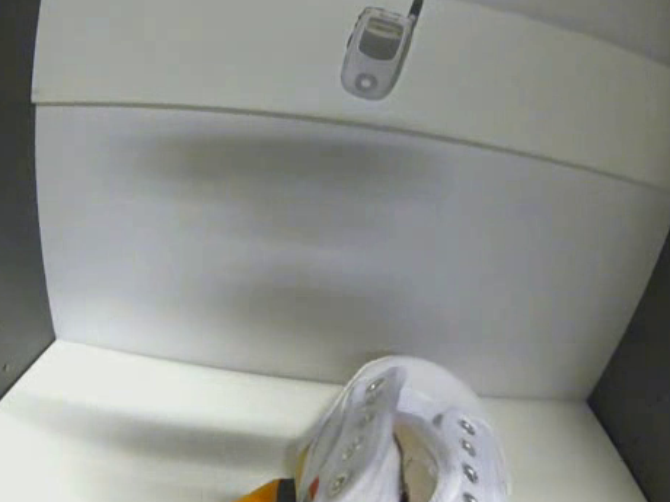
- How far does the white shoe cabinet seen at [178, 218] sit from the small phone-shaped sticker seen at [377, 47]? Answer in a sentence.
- The Euclidean distance from the small phone-shaped sticker seen at [377, 47] to the white shoe cabinet seen at [178, 218] measures 12.9 cm.
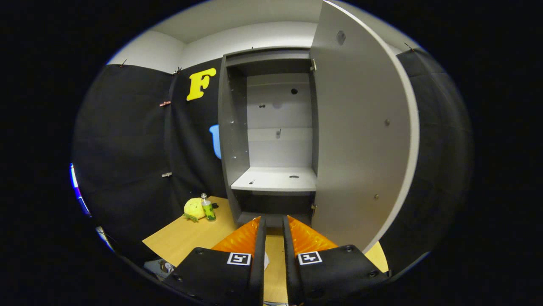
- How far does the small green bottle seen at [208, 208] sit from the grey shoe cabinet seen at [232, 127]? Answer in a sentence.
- The Euclidean distance from the grey shoe cabinet seen at [232, 127] to the small green bottle seen at [208, 208] measures 50.2 cm.
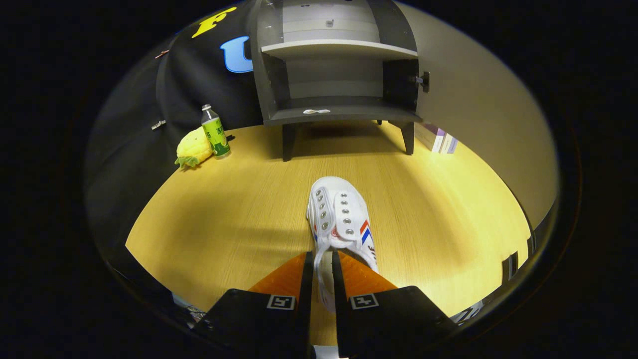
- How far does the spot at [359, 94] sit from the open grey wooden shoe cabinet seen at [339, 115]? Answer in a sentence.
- The Euclidean distance from the open grey wooden shoe cabinet seen at [339, 115] to the spot at [359, 94] measures 32.1 cm.
